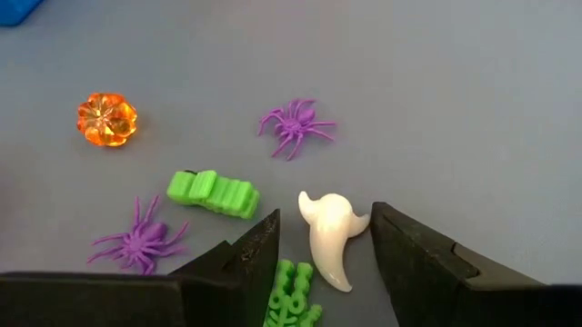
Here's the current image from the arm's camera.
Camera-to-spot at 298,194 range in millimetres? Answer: 112 mm
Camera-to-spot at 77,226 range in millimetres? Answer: 110 mm
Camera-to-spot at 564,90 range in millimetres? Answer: 129 mm
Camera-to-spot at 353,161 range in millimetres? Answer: 118 mm
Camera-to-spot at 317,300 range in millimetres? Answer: 95 mm
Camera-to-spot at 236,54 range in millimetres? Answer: 148 mm
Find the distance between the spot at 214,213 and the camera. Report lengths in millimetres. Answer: 110 mm
